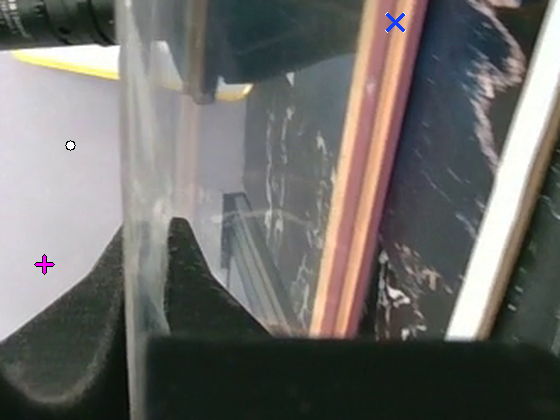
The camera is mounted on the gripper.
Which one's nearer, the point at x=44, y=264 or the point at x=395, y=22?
point at x=395, y=22
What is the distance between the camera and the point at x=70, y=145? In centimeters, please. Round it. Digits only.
76
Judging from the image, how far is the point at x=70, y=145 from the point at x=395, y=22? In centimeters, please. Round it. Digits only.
51
